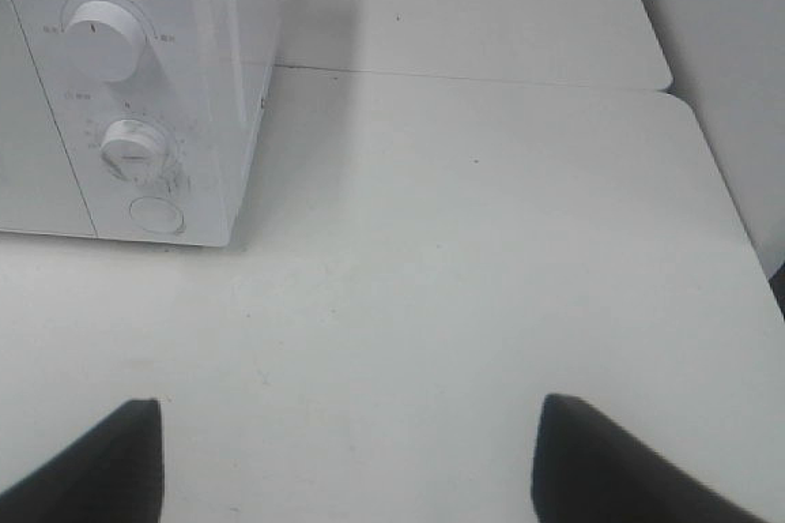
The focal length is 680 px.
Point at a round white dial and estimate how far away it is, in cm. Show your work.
Position in the image: (106, 36)
Edges: (88, 74), (122, 7)
Size in pixels = sqrt((122 - 88)^2 + (74 - 7)^2) = 75 px
True size ≈ 3.9 cm
Depth = focal length * true size / size in pixels = 680 * 3.9 / 75 = 35.4 cm
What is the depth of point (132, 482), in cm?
10.2
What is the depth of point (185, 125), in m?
0.40
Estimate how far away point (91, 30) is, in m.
0.34
